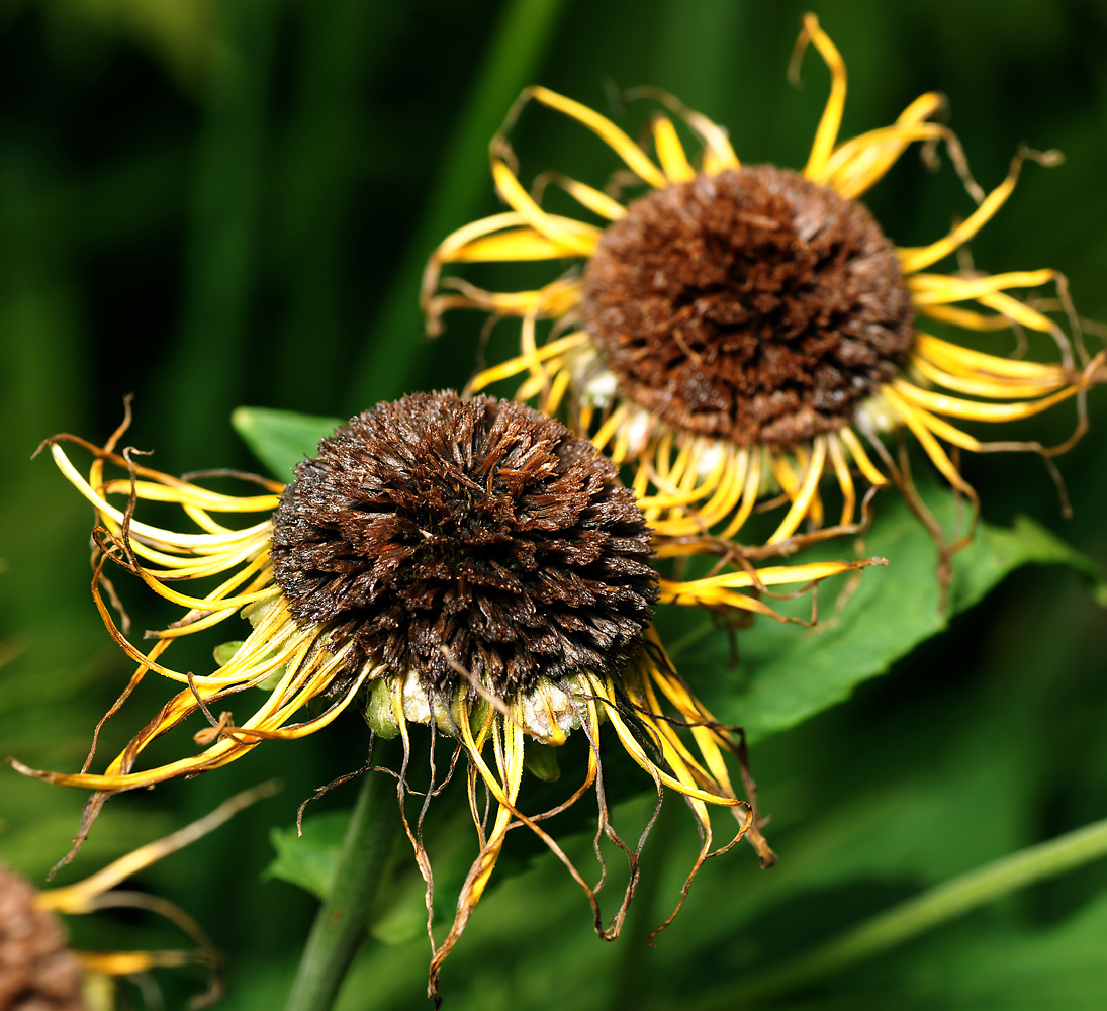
3D dist the yellow ray petal seen at x=977, y=407 to the spent flower head seen at x=433, y=618 - 6.1 centimeters
the spent flower head seen at x=433, y=618-the yellow ray petal seen at x=977, y=407 closer to camera - the spent flower head
the spot at x=608, y=567 z-depth - 12.0 centimeters
further back: the spot at x=803, y=680 or the spot at x=593, y=706 - the spot at x=803, y=680
est. distance the spot at x=593, y=706 to the spot at x=696, y=447 - 3.8 centimeters
measured distance the spot at x=803, y=680 to the spot at x=608, y=567 - 3.2 centimeters
